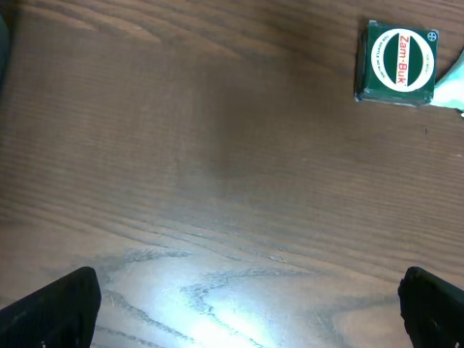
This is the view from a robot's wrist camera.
If the camera swivels sideways, in which direction, left or right, is the box near <397, 48> lost before it is ever centred?
(A) right (B) left
Answer:
(B) left
If someone blew on the box near <397, 48> from the side facing away from the middle of the photo, which way would it drift in the image, right or left?
(A) left (B) right
Answer:
(A) left
